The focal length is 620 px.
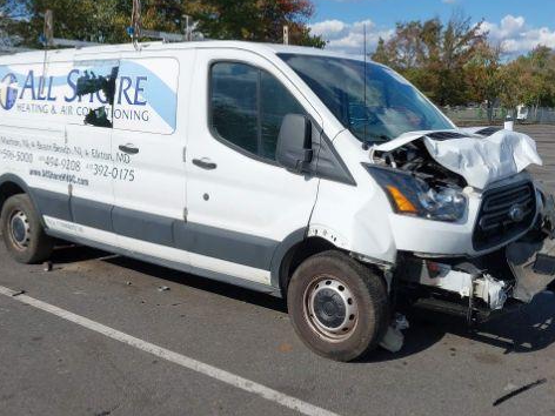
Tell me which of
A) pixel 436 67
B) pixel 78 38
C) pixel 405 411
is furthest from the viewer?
pixel 436 67

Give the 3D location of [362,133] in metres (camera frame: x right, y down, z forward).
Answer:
(0.61, -0.53, 4.42)

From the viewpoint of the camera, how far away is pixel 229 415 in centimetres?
368

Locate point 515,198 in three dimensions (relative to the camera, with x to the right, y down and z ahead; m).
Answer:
(1.79, -0.08, 4.61)

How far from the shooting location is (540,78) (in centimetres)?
6414

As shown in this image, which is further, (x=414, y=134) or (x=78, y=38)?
(x=78, y=38)

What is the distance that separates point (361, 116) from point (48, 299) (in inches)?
129

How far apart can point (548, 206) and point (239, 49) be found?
2.78m

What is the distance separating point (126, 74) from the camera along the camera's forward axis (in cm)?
561

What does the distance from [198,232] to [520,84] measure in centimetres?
5307

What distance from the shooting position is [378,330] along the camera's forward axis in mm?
4185

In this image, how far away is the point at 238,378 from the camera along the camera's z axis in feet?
13.6

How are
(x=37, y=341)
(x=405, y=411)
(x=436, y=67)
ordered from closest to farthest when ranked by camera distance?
(x=405, y=411)
(x=37, y=341)
(x=436, y=67)

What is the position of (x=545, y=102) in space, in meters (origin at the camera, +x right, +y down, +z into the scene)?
(32.92, -12.96, 75.29)

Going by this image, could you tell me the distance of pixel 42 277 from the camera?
6429 mm

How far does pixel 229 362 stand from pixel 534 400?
2031 mm

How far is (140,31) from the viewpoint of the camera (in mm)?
6250

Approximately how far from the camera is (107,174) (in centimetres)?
575

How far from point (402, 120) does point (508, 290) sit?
5.19 feet

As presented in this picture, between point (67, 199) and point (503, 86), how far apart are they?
49527 mm

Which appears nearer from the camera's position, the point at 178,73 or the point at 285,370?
the point at 285,370

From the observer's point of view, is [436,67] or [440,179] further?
[436,67]

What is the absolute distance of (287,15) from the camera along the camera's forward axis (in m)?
34.5
